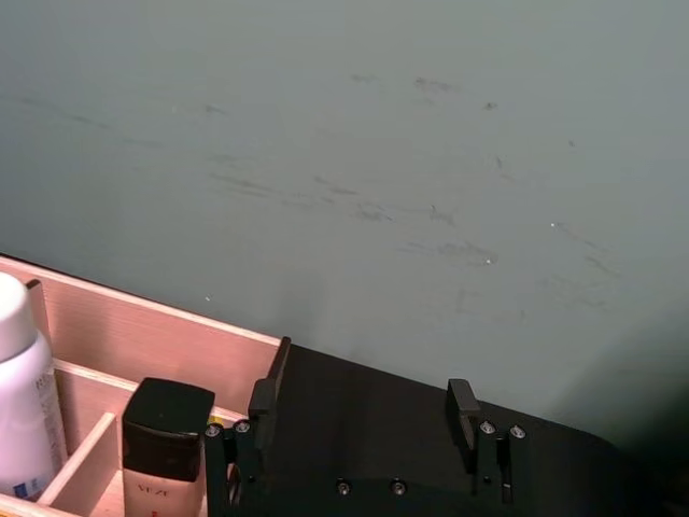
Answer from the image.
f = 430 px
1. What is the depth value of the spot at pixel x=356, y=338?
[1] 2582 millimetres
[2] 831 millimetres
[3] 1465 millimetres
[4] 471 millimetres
4
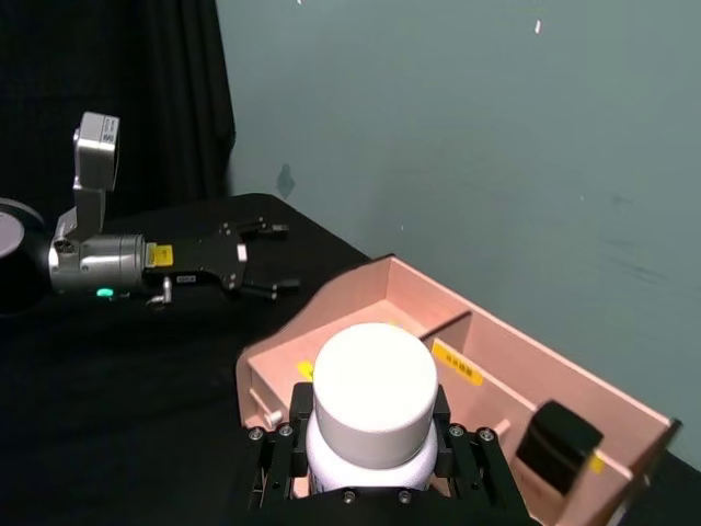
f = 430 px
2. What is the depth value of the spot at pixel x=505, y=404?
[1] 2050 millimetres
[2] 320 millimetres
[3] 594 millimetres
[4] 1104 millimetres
2
